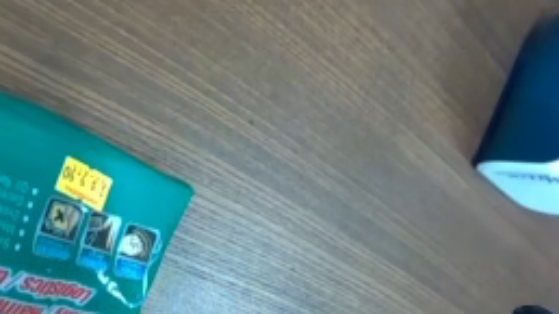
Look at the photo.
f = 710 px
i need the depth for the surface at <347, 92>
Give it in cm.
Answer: Roughly 34 cm.
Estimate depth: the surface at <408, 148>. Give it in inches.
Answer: Roughly 15 in.
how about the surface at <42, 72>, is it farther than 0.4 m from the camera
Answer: No.
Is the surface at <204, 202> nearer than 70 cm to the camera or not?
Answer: Yes.
